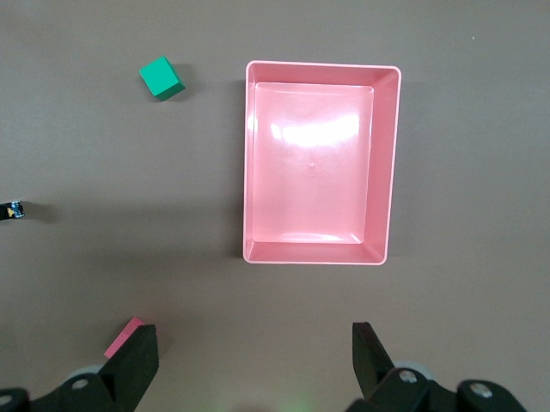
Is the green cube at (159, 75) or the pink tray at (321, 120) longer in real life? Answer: The pink tray
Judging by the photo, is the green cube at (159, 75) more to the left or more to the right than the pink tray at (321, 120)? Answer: Left
